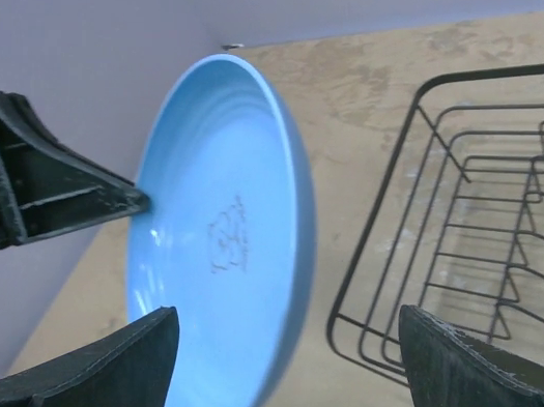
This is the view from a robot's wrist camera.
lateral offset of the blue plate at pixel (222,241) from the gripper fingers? For the blue plate: 3.7 centimetres to the left.
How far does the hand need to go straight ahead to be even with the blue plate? About 9.4 centimetres.
